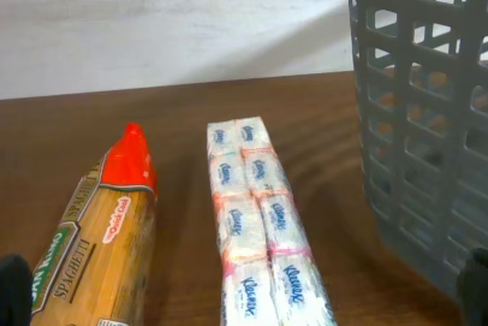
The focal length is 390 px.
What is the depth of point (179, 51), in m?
0.610
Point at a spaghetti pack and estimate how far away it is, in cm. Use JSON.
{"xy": [101, 256], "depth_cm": 28.4}
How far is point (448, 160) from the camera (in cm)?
20.8
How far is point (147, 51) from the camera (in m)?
0.610
